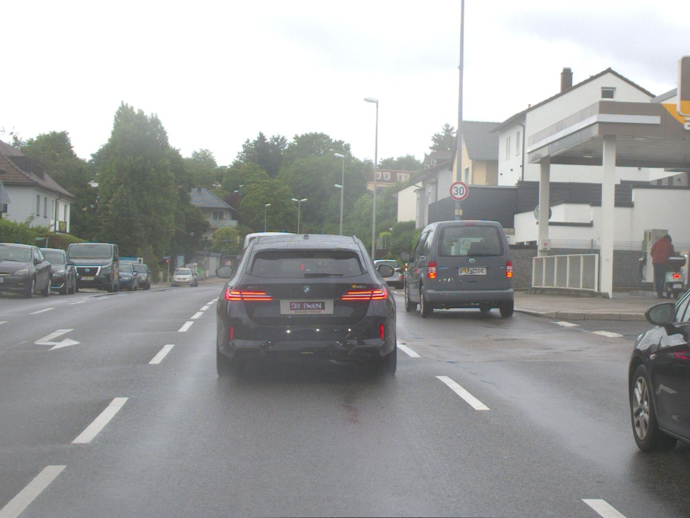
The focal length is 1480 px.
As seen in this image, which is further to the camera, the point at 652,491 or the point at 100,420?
the point at 100,420

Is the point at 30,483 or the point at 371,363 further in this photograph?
the point at 371,363

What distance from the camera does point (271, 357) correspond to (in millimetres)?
14382

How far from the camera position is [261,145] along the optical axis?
47.4ft

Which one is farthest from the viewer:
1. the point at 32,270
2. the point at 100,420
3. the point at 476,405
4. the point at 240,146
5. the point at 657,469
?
the point at 32,270

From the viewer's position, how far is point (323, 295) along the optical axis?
1431cm

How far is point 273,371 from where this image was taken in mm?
14307

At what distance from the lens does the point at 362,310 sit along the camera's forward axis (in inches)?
567

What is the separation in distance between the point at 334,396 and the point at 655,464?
4.84 meters

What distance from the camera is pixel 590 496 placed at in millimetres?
8594

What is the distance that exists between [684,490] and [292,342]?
598 centimetres

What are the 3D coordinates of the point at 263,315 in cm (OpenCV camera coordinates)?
(-79, 55, 1433)

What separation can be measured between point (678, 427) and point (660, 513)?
1.67 m

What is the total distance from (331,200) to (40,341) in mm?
8194

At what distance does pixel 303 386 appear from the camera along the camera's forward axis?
570 inches

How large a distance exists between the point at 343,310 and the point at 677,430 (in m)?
5.15

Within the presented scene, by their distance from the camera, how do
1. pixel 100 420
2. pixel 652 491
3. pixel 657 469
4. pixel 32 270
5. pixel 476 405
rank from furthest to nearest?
pixel 32 270 > pixel 476 405 > pixel 100 420 > pixel 657 469 > pixel 652 491

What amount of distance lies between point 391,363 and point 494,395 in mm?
1057

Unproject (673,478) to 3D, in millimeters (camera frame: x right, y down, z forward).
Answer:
(2106, 1395, 9439)

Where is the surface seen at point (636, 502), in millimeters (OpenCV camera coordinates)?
(1648, 1366, 8333)

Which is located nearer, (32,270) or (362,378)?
(362,378)

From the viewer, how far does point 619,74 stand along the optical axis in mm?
78950

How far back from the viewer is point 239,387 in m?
14.4
